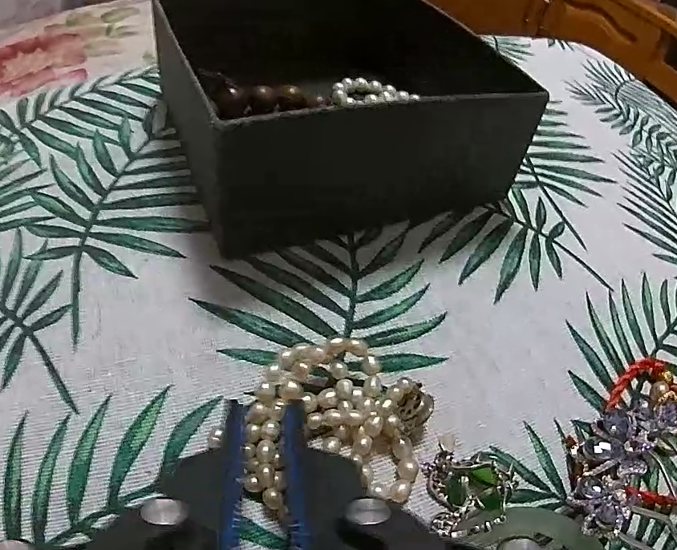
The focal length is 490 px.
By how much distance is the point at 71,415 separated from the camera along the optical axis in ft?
0.401

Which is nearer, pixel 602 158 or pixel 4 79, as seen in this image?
pixel 602 158

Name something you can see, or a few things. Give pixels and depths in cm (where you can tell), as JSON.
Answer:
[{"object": "pearl necklace", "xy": [330, 413]}, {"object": "open box", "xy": [371, 166], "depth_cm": 16.0}]

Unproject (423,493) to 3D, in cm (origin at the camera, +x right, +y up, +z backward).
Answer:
(2.5, -5.9, -12.5)

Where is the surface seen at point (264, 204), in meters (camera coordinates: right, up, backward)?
(-0.023, 0.023, -0.156)

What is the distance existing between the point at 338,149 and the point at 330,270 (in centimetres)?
4.3

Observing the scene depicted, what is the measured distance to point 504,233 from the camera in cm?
19.7

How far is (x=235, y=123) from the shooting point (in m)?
0.127

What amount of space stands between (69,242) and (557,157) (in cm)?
23.9

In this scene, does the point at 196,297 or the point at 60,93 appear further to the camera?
the point at 60,93

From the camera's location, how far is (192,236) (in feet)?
0.565

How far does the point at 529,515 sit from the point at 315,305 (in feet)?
0.308

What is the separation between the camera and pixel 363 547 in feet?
0.238

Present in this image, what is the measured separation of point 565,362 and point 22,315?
18.8cm

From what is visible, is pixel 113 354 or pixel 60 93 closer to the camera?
pixel 113 354

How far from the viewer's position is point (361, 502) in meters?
0.081

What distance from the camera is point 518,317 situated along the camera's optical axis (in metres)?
0.170

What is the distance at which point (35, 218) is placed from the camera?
0.168 meters
